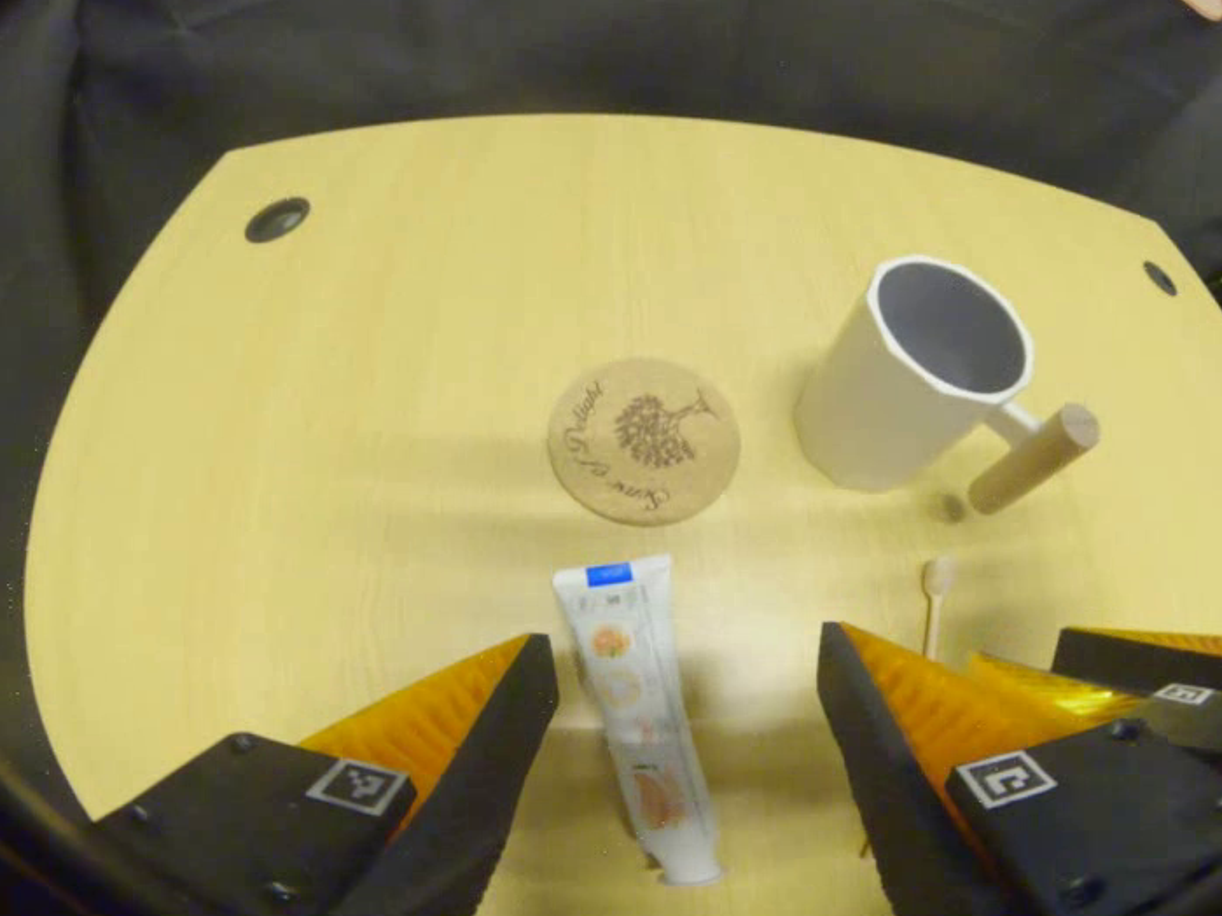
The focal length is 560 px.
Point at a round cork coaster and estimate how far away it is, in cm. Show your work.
Position in the image: (644, 437)
Opposite edges: (548, 442), (738, 442)
Size in the image = 738 - 548 = 190 px
Actual size ≈ 8.9 cm
Depth = focal length · actual size / size in the image = 560 · 8.9 / 190 = 26.2 cm
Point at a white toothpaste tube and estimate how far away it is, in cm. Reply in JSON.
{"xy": [614, 595], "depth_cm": 21.4}
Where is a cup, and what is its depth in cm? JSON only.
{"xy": [885, 408], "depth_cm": 20.3}
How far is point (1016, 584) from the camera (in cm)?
23.9
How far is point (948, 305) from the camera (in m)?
0.217
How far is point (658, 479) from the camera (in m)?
0.248
